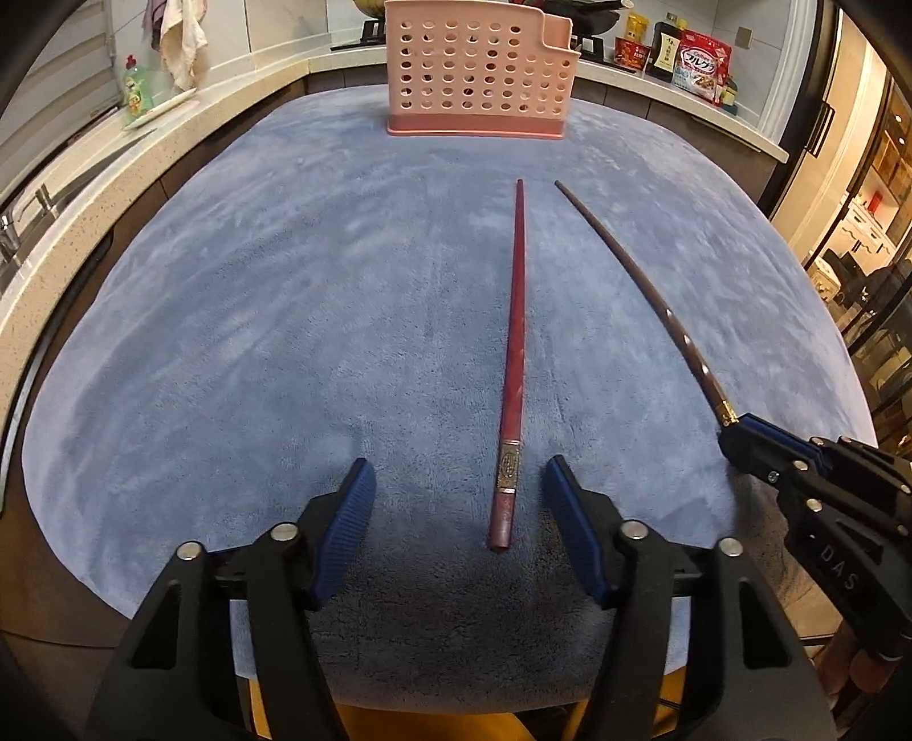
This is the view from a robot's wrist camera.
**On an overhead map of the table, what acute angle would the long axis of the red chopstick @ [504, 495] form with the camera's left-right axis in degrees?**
83

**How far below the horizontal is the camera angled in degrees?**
59

